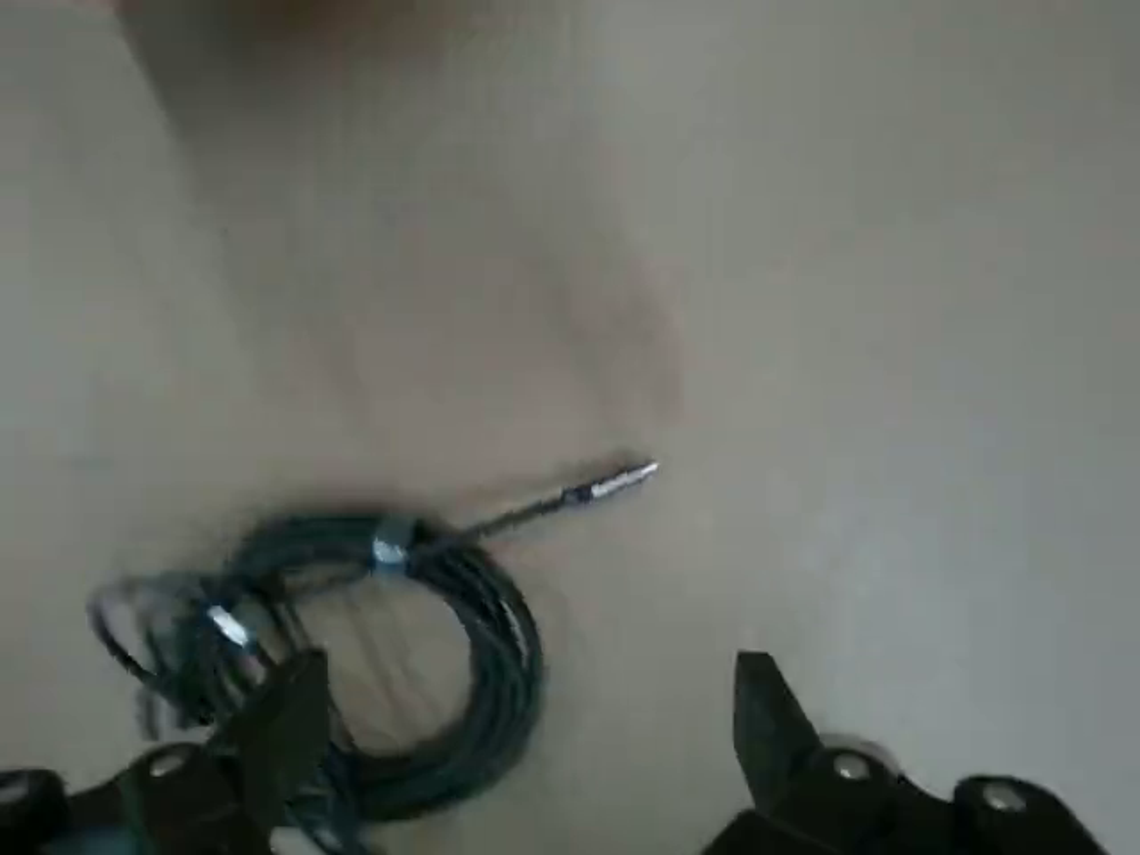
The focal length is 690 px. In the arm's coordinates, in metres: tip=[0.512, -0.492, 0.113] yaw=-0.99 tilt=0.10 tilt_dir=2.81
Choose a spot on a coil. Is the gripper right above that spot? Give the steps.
Coil: pixel (364, 615)
Spot straight below the gripper: (577, 521)
Gap right in the image ≈ -0.085 m
Gap up in the image ≈ -0.041 m
Image right, in the arm's axes = (cos(yaw), sin(yaw)) = (cos(-0.99), sin(-0.99)) = (0.549, -0.836)
Image up, in the arm's axes = (-sin(yaw), cos(yaw)) = (0.836, 0.549)
Move = gap right · image right + gap up · image up = -0.085 · (0.549, -0.836) + (-0.041) · (0.836, 0.549) = (-0.081, 0.049) m
Goal = tip + move = (0.512, -0.492) + (-0.081, 0.049) = (0.431, -0.443) m
Distance to move = √((-0.081)² + 0.049²) = 0.095 m
Lined up (within 0.02 m)? 0.095 ≥ 0.02, so no
